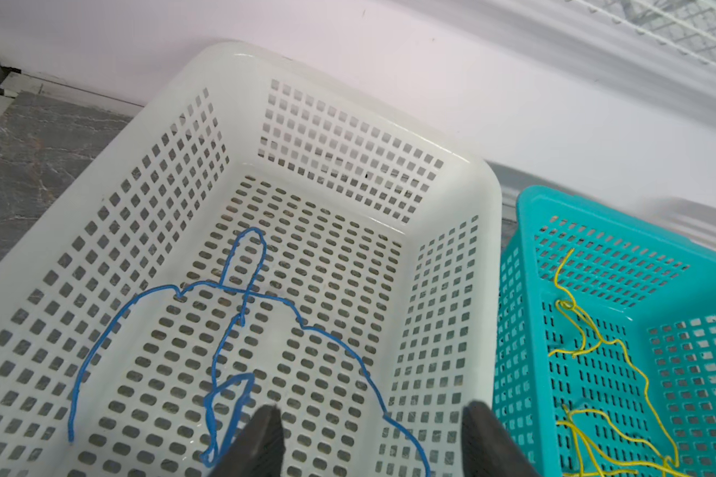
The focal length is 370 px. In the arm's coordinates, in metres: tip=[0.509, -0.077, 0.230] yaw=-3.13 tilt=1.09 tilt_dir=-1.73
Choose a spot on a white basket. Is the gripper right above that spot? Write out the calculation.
White basket: pixel (259, 145)
Spot straight below the gripper: (271, 468)
Offset right in the picture: about -0.047 m
Offset up in the picture: about 0.245 m
Picture right, in the arm's axes = (cos(yaw), sin(yaw)) = (cos(-3.13), sin(-3.13)) = (-1.000, -0.012)
Picture up, in the arm's axes = (-sin(yaw), cos(yaw)) = (0.012, -1.000)
Move = offset right * picture right + offset up * picture up = -0.047 * (-1.000, -0.012) + 0.245 * (0.012, -1.000) = (0.050, -0.244) m
Target = tip + move = (0.509, -0.077) + (0.050, -0.244) = (0.559, -0.321) m
Length of the move = sqrt(0.050^2 + (-0.244)^2) = 0.249 m
Lined up (within 0.02 m)? 0.249 >= 0.02, so no
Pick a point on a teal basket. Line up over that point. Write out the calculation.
Teal basket: pixel (665, 297)
Spot straight below the gripper: (271, 468)
Offset right in the picture: about 0.393 m
Offset up in the picture: about 0.144 m
Picture right, in the arm's axes = (cos(yaw), sin(yaw)) = (cos(-3.13), sin(-3.13)) = (-1.000, -0.012)
Picture up, in the arm's axes = (-sin(yaw), cos(yaw)) = (0.012, -1.000)
Move = offset right * picture right + offset up * picture up = 0.393 * (-1.000, -0.012) + 0.144 * (0.012, -1.000) = (-0.391, -0.149) m
Target = tip + move = (0.509, -0.077) + (-0.391, -0.149) = (0.118, -0.226) m
Length of the move = sqrt((-0.391)^2 + (-0.149)^2) = 0.418 m
Lined up before moving (within 0.02 m)? 0.418 >= 0.02, so no
